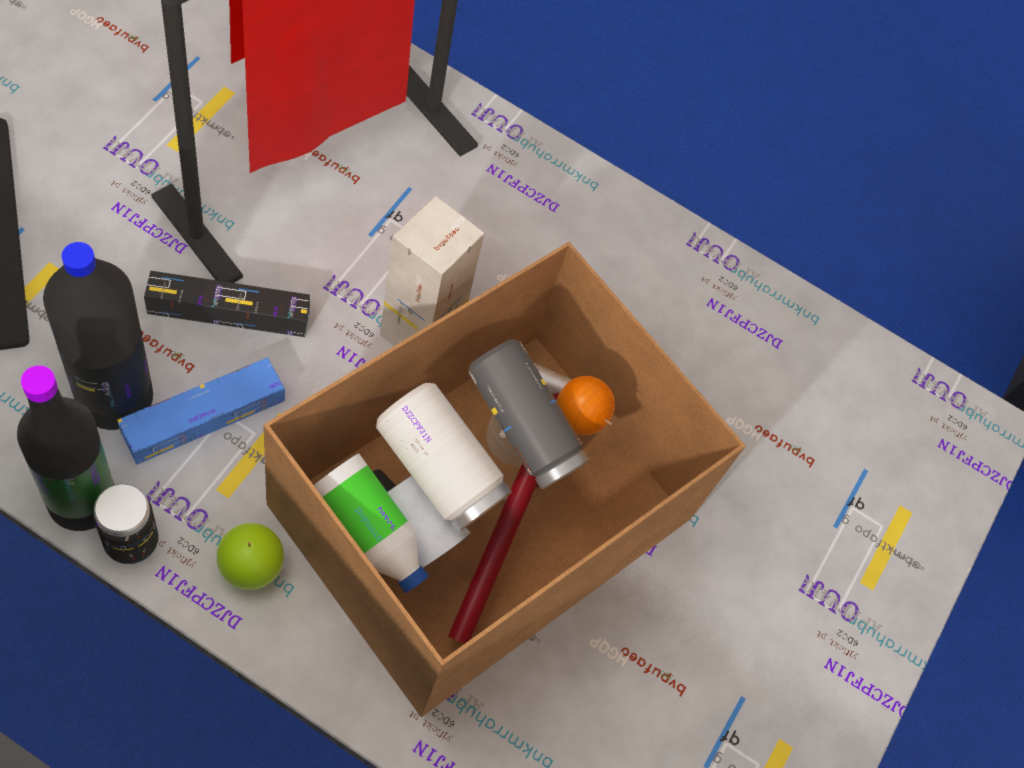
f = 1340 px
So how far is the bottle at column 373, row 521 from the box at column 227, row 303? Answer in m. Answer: 0.40
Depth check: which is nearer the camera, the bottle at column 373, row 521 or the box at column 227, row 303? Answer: bottle
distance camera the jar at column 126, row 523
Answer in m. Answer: 1.40
